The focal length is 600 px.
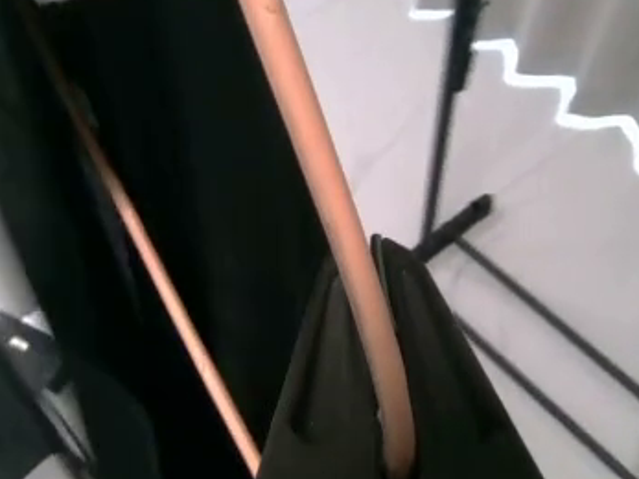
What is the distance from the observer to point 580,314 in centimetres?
116.1

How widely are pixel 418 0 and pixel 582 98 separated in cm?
53.3

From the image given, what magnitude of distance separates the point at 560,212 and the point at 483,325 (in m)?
0.328

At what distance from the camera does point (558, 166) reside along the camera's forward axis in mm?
1350

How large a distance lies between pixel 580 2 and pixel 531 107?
24.6cm

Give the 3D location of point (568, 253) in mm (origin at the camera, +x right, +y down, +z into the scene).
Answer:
(516, 28, 1234)

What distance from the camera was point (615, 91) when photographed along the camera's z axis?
1.362 m

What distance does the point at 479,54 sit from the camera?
1.549m

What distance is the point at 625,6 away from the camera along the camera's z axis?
1.235 meters

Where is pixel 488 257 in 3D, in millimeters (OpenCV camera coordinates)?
(353, 36, 1244)

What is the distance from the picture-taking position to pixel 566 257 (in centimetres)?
123.1

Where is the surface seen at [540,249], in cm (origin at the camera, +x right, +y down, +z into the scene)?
(46.1, 2.0, 124.4)

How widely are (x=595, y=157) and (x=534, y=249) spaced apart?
0.964 ft

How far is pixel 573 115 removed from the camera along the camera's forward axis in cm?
142.7

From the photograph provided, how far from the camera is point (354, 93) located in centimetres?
150.8

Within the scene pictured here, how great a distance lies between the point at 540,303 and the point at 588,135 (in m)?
0.462

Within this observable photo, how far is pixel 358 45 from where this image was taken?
159.3 centimetres

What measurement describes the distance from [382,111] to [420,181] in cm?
23.0
